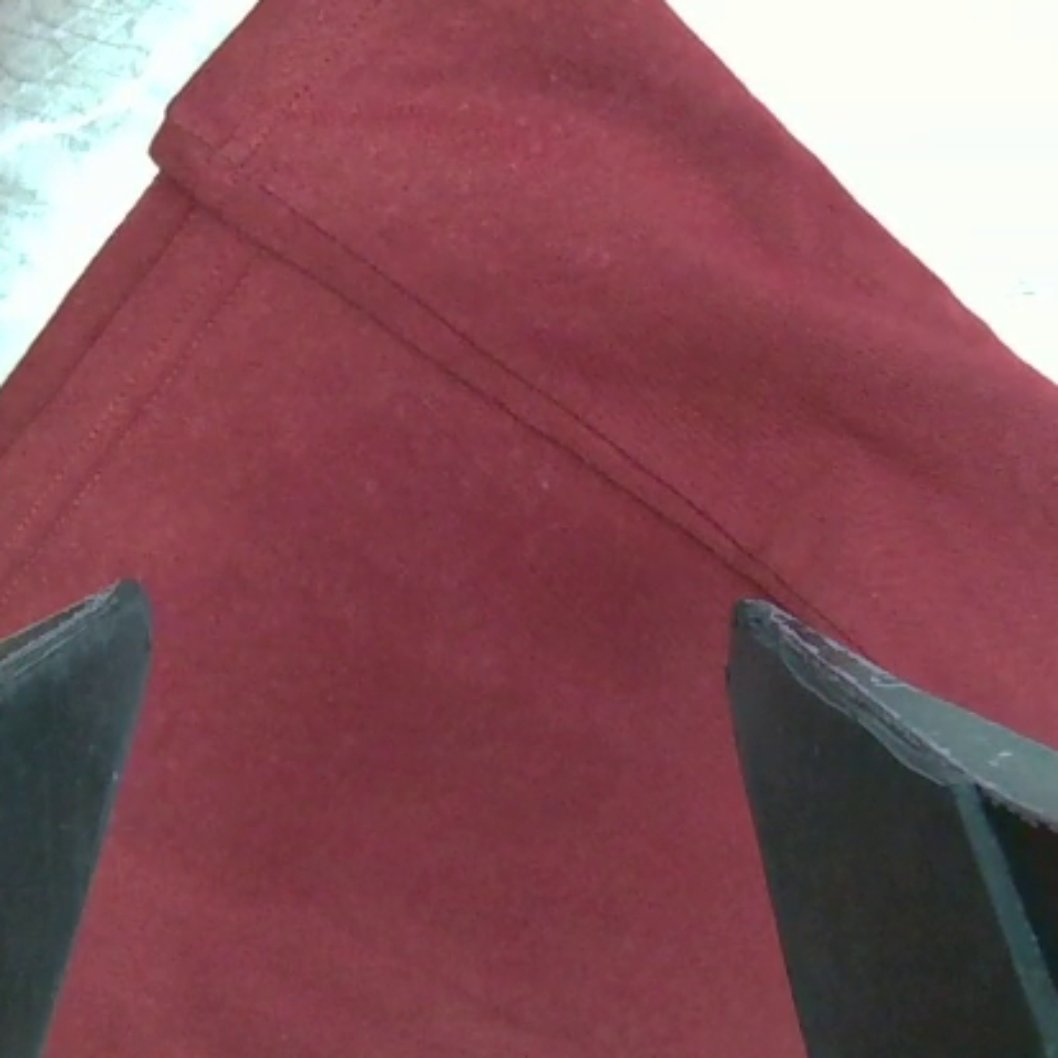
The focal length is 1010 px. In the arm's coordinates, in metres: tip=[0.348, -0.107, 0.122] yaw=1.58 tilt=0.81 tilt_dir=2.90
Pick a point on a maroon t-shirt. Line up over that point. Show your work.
Maroon t-shirt: at (488, 357)
Going straight down, the gripper lands at: (346, 522)
Gap right in the picture ≈ 0.035 m
Gap up in the picture ≈ 0.043 m
Picture right, in the arm's axes = (cos(yaw), sin(yaw)) = (cos(1.58), sin(1.58)) = (-0.009, 1.000)
Picture up, in the arm's axes = (-sin(yaw), cos(yaw)) = (-1.000, -0.009)
Move = gap right × picture right + gap up × picture up = 0.035 × (-0.009, 1.000) + 0.043 × (-1.000, -0.009) = (-0.043, 0.035) m
Target = tip + move = (0.348, -0.107) + (-0.043, 0.035) = (0.305, -0.072) m
Distance to move = √((-0.043)² + 0.035²) = 0.055 m
Lined up already (within 0.02 m)? 0.055 ≥ 0.02, so no
